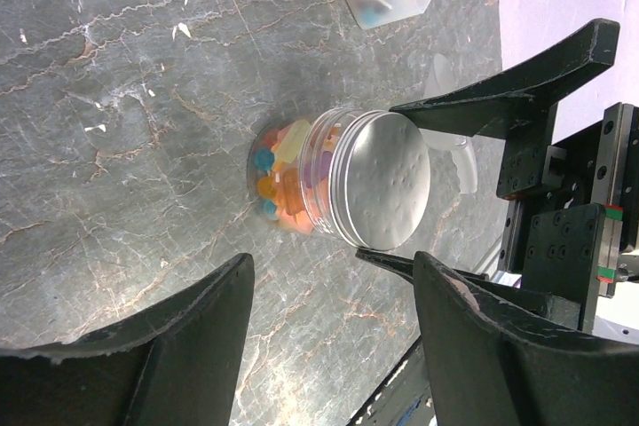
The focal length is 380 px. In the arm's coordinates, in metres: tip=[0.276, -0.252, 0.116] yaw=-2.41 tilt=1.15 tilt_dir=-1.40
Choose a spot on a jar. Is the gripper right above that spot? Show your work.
Jar: at (340, 168)
Going straight down, the gripper lands at: (189, 247)
Offset right in the picture ≈ 0.044 m
Offset up in the picture ≈ 0.043 m
Picture right, in the arm's axes = (cos(yaw), sin(yaw)) = (cos(-2.41), sin(-2.41)) = (-0.744, -0.668)
Picture up, in the arm's axes = (-sin(yaw), cos(yaw)) = (0.668, -0.744)
Move = offset right × picture right + offset up × picture up = 0.044 × (-0.744, -0.668) + 0.043 × (0.668, -0.744) = (-0.004, -0.061) m
New position = tip + move = (0.276, -0.252) + (-0.004, -0.061) = (0.272, -0.313) m
Distance to move = √((-0.004)² + (-0.061)²) = 0.061 m
Lined up (within 0.02 m)? 0.061 ≥ 0.02, so no
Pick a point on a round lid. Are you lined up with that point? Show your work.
Round lid: at (379, 188)
Going straight down, the gripper lands at: (189, 247)
Offset right in the picture ≈ 0.070 m
Offset up in the picture ≈ 0.033 m
Picture right, in the arm's axes = (cos(yaw), sin(yaw)) = (cos(-2.41), sin(-2.41)) = (-0.744, -0.668)
Picture up, in the arm's axes = (-sin(yaw), cos(yaw)) = (0.668, -0.744)
Move = offset right × picture right + offset up × picture up = 0.070 × (-0.744, -0.668) + 0.033 × (0.668, -0.744) = (-0.030, -0.071) m
New position = tip + move = (0.276, -0.252) + (-0.030, -0.071) = (0.246, -0.323) m
Distance to move = √((-0.030)² + (-0.071)²) = 0.077 m
Lined up (within 0.02 m)? 0.077 ≥ 0.02, so no
